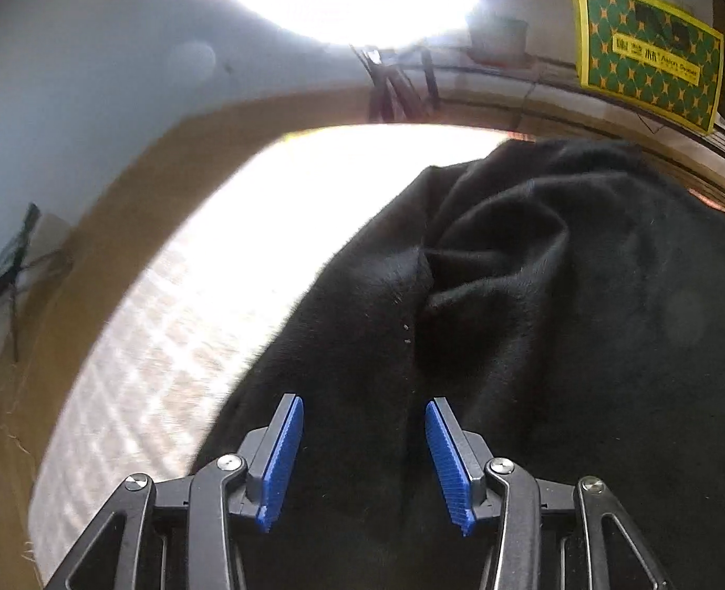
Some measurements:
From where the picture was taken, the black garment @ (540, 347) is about 5.0 in away.
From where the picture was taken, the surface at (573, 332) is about 5.2 in away.
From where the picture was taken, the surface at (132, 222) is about 48.9 in away.
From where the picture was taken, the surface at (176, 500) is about 2.3 in away.
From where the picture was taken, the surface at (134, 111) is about 64.0 in away.
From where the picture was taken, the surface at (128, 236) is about 46.4 in away.
